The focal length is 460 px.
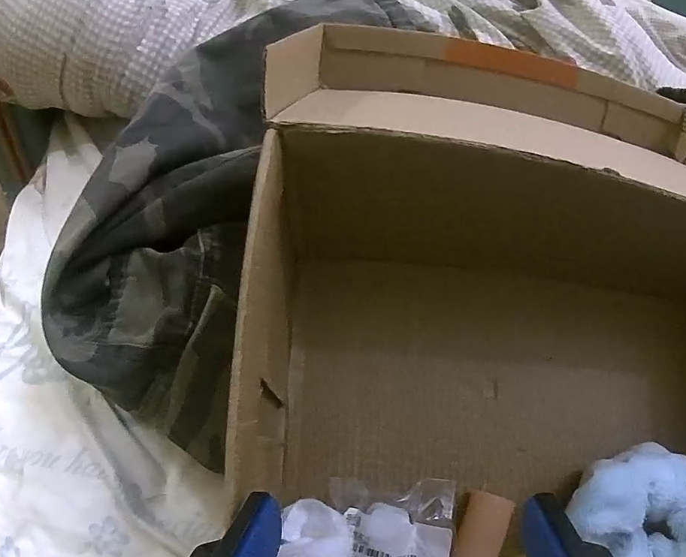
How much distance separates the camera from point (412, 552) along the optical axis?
0.180m

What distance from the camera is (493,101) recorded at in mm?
302

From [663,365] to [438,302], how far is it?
0.484 ft

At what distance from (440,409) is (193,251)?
0.480 feet

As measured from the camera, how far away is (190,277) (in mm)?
215

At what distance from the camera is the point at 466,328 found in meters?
0.234

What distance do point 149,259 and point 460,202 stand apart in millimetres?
154

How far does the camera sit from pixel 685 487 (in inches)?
6.04

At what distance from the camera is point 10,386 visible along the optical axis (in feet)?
0.766

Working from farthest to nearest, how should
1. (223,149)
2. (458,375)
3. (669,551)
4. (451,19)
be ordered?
1. (451,19)
2. (223,149)
3. (458,375)
4. (669,551)

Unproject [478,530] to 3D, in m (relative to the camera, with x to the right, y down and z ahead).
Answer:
(0.062, 0.115, 0.184)

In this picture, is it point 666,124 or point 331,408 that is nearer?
point 331,408

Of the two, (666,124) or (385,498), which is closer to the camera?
(385,498)

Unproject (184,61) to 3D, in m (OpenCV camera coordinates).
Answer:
(-0.109, -0.152, 0.280)

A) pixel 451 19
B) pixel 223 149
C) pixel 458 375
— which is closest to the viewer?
pixel 458 375

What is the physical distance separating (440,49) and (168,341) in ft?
0.827

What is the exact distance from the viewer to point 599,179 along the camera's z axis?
15.3 cm

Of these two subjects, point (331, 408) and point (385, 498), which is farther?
point (331, 408)

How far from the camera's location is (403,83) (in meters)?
0.301

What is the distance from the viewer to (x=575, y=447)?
209mm

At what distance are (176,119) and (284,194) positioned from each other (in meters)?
0.130

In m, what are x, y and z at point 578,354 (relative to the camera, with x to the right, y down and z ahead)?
(0.130, 0.038, 0.230)

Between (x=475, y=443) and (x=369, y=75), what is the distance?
0.802 ft
